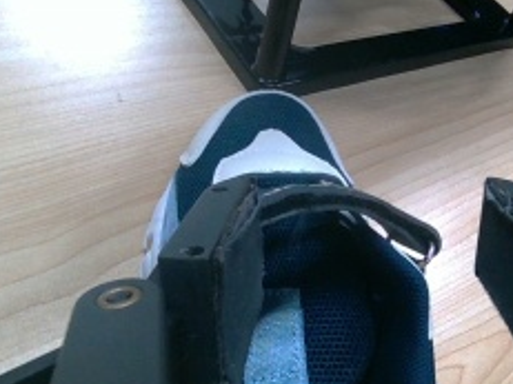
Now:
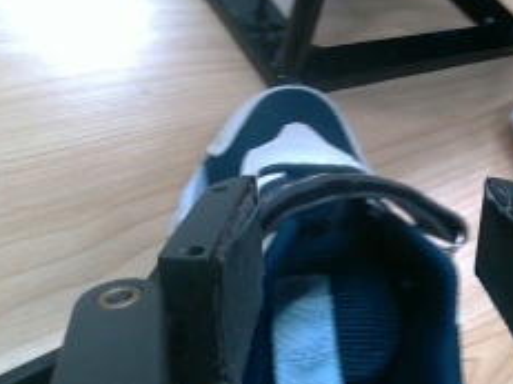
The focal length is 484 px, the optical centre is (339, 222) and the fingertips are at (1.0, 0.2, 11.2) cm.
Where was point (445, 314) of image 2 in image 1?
[417, 328]
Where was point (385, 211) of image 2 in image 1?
[356, 223]
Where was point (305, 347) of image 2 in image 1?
[275, 364]
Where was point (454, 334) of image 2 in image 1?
[428, 348]
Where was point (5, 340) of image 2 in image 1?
out of view
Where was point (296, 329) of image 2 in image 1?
[266, 345]
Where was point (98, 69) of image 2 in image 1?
[73, 77]
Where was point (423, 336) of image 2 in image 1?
[394, 351]
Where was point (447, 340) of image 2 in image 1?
[419, 356]
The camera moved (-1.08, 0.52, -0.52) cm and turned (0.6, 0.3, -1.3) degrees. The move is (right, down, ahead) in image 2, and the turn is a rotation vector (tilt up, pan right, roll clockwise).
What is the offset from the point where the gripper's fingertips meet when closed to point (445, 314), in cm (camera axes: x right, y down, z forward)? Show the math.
Match in image 1: (417, 328)
Lens distortion: small
Without the rotation = (417, 328) rotated by (-0.6, -0.3, 1.3) degrees = (412, 335)
Shift in x = 412 - 445 = -33 px
Pixels from centre = 412 - 339 = 73 px
Depth = (focal length · move right - pixels from centre · move ahead) / shift = (484 · (-1.08) - 73 · (-0.52)) / (-33) = (-522.72 - (-37.96)) / (-33) = -484.76 / (-33) = 14.7 cm
Right of the camera = (x - centre x) · depth / focal length = (445 - 339) · 14.7 / 484 = 3.2 cm
Down from the camera = (y - centre y) · depth / focal length = (314 - 222) · 14.7 / 484 = 2.8 cm
Offset = (right, down, depth) - fingertips = (3.2, 2.8, 14.7) - (1.0, 0.2, 11.2) = (2.2, 2.6, 3.5) cm
Is that point where the fingertips would close? no
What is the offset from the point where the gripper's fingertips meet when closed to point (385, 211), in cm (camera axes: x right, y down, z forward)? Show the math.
Match in image 1: (356, 223)
Lens distortion: small
Without the rotation = (356, 223) rotated by (-0.6, -0.3, 1.3) degrees = (353, 228)
Shift in x = 353 - 385 = -32 px
Pixels from centre = 353 - 339 = 14 px
Depth = (focal length · move right - pixels from centre · move ahead) / shift = (484 · (-1.08) - 14 · (-0.52)) / (-32) = (-522.72 - (-7.28)) / (-32) = -515.44 / (-32) = 16.1 cm
Right of the camera = (x - centre x) · depth / focal length = (385 - 339) · 16.1 / 484 = 1.5 cm
Down from the camera = (y - centre y) · depth / focal length = (211 - 222) · 16.1 / 484 = -0.4 cm
Offset = (right, down, depth) - fingertips = (1.5, -0.4, 16.1) - (1.0, 0.2, 11.2) = (0.5, -0.6, 4.9) cm
Is that point where the fingertips would close? no
